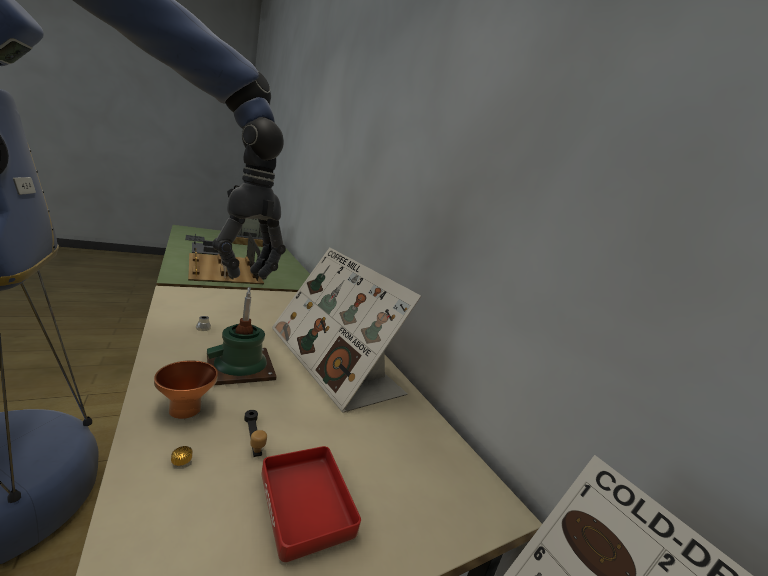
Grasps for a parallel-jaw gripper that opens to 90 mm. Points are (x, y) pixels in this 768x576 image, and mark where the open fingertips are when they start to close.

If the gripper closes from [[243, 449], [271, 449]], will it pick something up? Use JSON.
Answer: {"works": true}

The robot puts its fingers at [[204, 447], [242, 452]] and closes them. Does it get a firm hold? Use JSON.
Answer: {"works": false, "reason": "misses"}

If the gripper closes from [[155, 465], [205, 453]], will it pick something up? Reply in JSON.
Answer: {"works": true}

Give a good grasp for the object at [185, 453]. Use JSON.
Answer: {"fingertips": [[162, 463], [199, 457]]}

